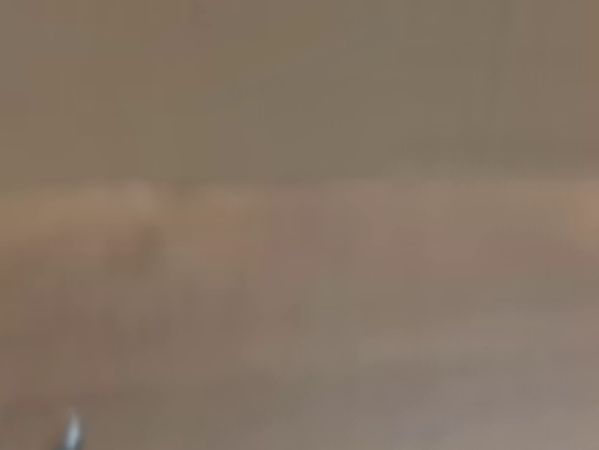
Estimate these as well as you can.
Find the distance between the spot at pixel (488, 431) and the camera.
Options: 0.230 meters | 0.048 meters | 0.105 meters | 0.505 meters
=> 0.505 meters
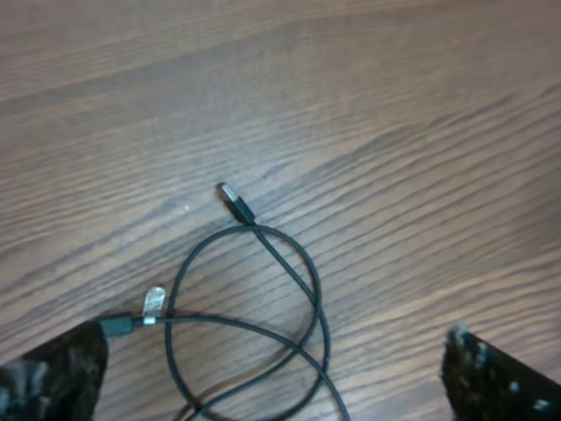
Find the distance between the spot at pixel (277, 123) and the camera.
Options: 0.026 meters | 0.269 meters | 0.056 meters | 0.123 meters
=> 0.269 meters
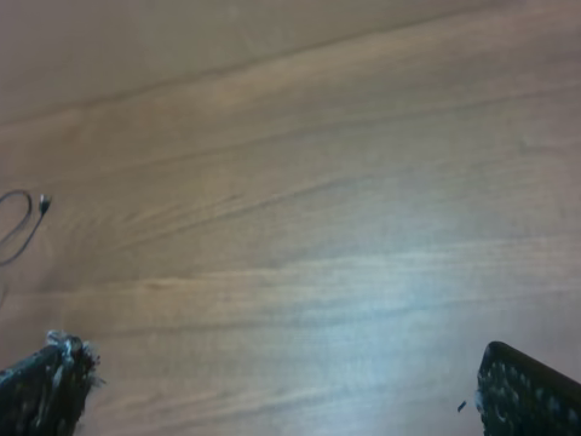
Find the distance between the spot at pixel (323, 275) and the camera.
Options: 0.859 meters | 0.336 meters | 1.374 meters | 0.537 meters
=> 0.537 meters
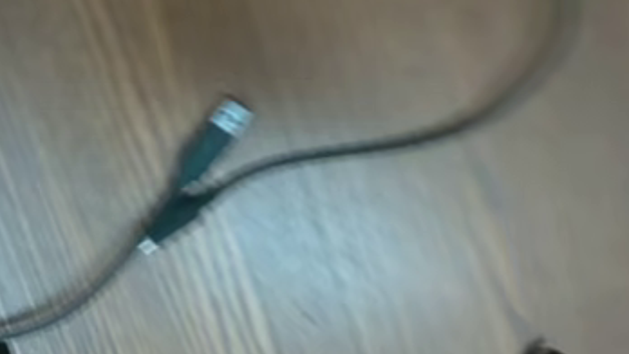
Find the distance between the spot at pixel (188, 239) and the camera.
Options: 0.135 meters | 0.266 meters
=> 0.266 meters
